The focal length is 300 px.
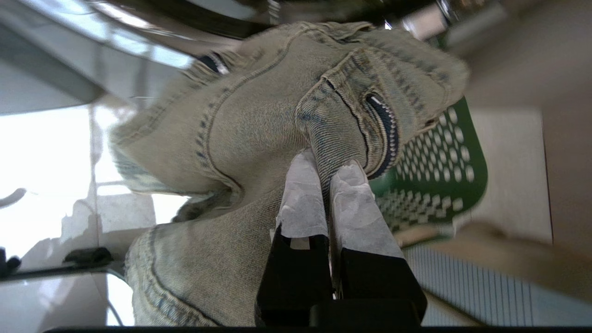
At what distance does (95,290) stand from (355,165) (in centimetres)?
53.3

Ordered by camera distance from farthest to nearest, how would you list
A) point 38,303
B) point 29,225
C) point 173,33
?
1. point 29,225
2. point 38,303
3. point 173,33

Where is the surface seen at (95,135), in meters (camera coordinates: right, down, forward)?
(-0.474, -0.071, 0.712)

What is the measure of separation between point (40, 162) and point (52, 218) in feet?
0.425

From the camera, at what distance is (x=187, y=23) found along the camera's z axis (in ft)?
1.050

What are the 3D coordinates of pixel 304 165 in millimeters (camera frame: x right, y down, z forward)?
(3, 0, 131)

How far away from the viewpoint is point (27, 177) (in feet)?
2.233

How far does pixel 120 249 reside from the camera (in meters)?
0.705

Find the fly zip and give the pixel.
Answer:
[384, 129]

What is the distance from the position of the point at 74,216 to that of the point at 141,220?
14.5 cm

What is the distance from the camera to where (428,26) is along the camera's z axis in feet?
1.241

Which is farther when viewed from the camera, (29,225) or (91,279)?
(29,225)

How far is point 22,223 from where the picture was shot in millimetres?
672

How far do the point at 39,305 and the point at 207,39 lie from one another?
1.636ft

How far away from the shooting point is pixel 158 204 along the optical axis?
72.8 cm

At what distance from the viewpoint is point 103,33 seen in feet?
1.061

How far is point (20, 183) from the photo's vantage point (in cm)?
67.7
